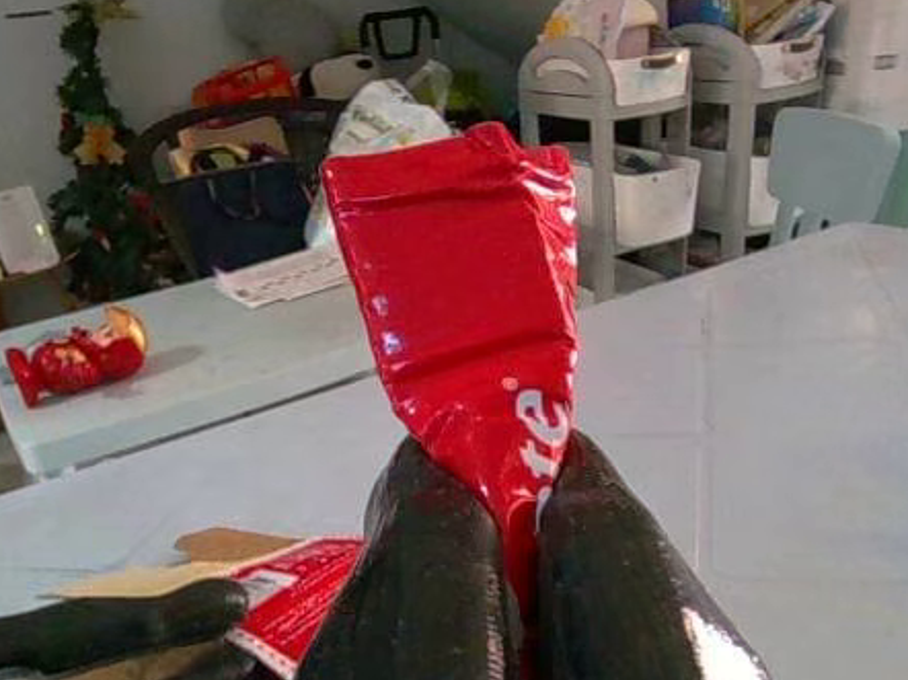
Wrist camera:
Prompt: width of the crumpled red wrapper located at x=463, y=317? [inches] Reply in plain English.
Response: About 0.8 inches across.

